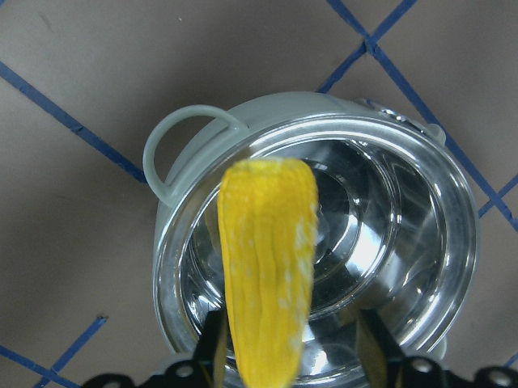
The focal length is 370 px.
(1) Can you tell me how I should move the hand, sideways, vertically and forward or back, to get to the corn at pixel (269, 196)?
Solution: About 0.8cm to the left, 5.2cm up and 5.5cm forward.
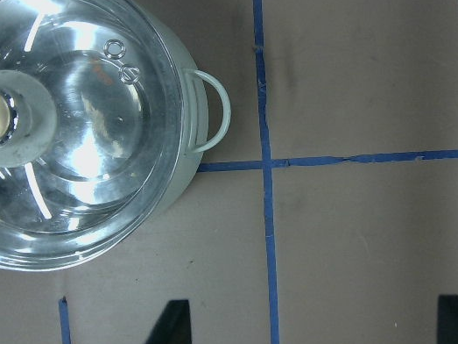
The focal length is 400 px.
(2) Can you tell me how I should move the hand, sideways, vertically and forward or back, to get to the lid?
Solution: About 20.0cm to the left, 9.6cm up and 25.0cm forward.
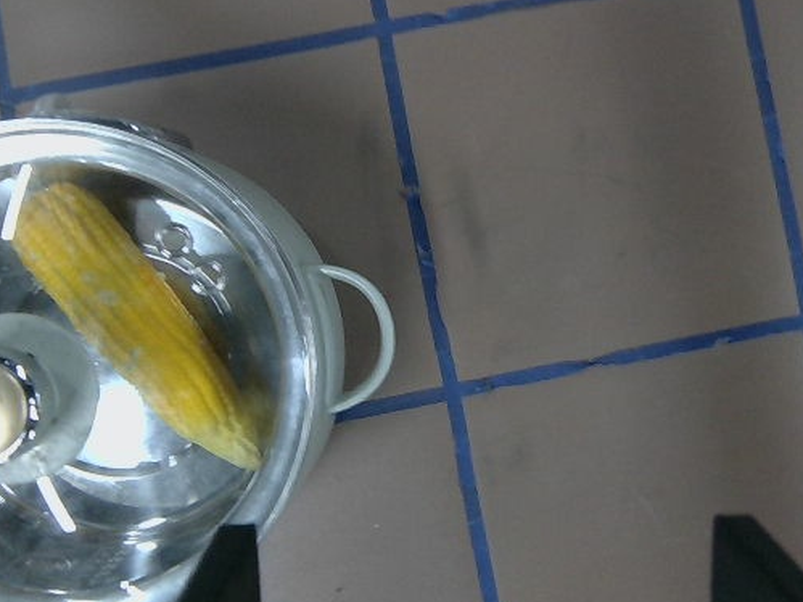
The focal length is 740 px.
(3) Can you tell me how I should move the hand, sideways, vertically and forward or back, to get to the corn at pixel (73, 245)?
Solution: About 19.0cm to the left, 4.8cm up and 22.1cm forward.
